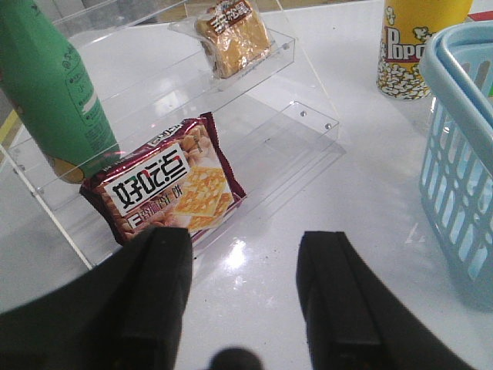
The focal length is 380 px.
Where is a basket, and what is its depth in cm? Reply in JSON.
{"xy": [461, 154], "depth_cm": 32.1}
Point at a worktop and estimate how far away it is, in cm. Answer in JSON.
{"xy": [362, 176], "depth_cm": 47.7}
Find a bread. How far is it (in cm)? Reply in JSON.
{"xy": [233, 34], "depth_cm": 43.5}
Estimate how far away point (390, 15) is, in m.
0.506
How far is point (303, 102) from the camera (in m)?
0.598
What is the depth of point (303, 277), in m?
0.104
